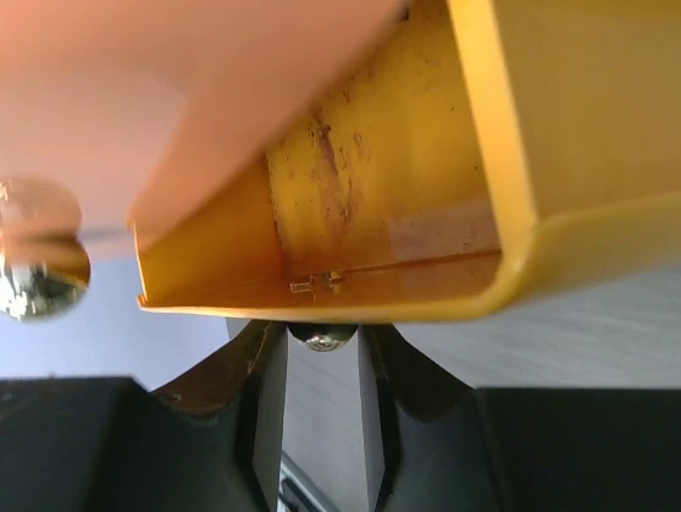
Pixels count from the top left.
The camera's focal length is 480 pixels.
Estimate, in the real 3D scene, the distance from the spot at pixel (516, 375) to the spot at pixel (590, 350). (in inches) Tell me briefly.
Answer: About 2.0 inches apart.
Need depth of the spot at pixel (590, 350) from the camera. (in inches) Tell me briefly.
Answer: I'd say 8.8 inches.
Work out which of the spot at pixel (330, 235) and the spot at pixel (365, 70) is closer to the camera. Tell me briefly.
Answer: Looks like the spot at pixel (365, 70).
